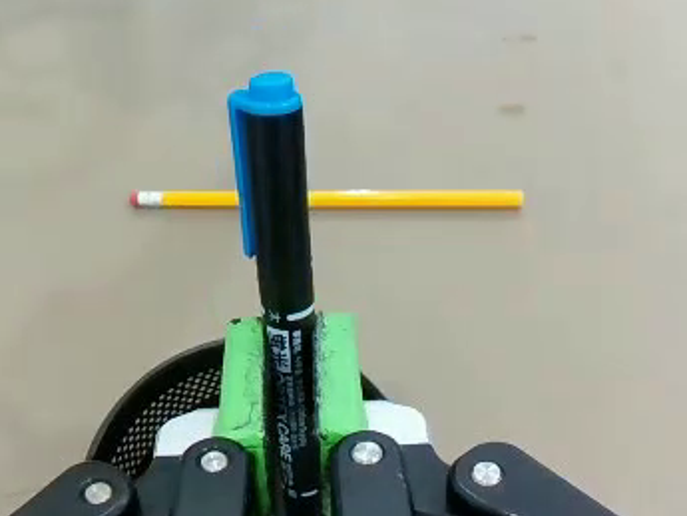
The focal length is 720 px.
Operator: Depth estimate for point (447,327), please.
Robot: Roughly 0.295 metres.
Operator: Please tell me the depth of point (12,409) as seen from the camera.
Robot: It's roughly 0.289 metres from the lens.
Operator: So how far away from us is point (72,269) in this picture?
Robot: Estimated at 0.328 metres.
Operator: Is point (202,497) nearer to the camera than point (470,275), or the other way round?
Robot: It looks like point (202,497) is nearer.
Operator: Tell me the distance from the camera to point (441,491).
Robot: Depth: 0.097 metres.
